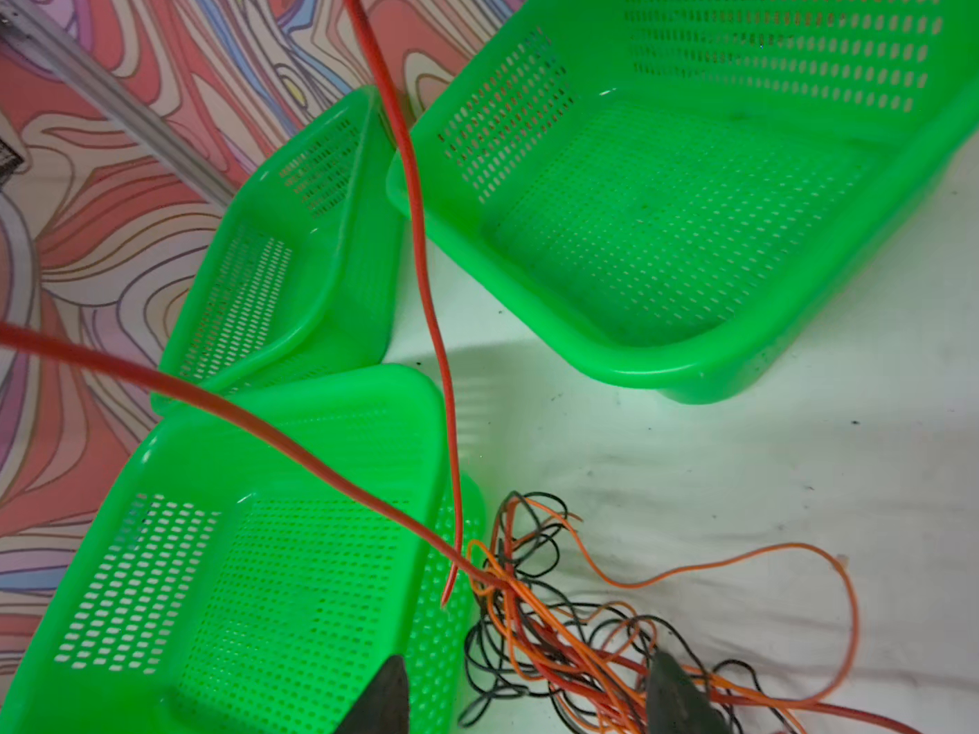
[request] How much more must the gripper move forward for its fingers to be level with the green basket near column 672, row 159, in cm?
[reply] approx. 34.7 cm
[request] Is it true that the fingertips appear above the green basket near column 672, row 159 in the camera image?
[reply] no
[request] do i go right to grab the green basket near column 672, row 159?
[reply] yes
